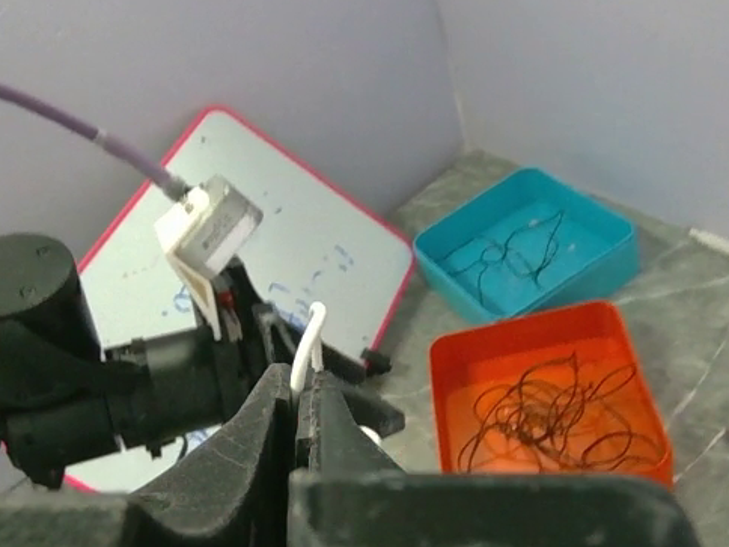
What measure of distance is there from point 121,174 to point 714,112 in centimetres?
59.7

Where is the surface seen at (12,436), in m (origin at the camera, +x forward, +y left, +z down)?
(0.300, 0.169, 0.078)

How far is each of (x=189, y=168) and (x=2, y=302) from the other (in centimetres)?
44.0

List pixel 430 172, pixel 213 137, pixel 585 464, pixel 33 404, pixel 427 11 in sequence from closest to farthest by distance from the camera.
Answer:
1. pixel 33 404
2. pixel 585 464
3. pixel 213 137
4. pixel 427 11
5. pixel 430 172

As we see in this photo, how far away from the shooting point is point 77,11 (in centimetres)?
61.6

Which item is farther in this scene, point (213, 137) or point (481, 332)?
point (213, 137)

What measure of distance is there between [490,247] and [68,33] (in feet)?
1.697

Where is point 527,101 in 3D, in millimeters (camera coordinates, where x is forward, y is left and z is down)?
(832, -201, -212)

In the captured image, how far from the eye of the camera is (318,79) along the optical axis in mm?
804

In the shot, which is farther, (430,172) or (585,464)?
(430,172)

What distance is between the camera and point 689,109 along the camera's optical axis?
64.3 centimetres

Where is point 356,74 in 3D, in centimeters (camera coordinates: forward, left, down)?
(83.4, 1.2, -24.9)

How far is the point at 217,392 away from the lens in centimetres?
33.2

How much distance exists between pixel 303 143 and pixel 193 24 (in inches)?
7.85

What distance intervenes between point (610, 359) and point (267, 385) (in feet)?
1.915

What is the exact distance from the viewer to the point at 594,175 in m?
0.811

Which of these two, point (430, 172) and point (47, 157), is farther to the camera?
point (430, 172)

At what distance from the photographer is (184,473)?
0.272 feet

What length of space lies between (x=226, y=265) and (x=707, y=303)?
52.7 cm

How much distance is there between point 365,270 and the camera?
2.453 ft

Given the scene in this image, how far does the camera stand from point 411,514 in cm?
3.2

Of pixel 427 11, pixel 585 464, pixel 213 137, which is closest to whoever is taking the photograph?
pixel 585 464

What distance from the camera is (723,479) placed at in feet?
1.761
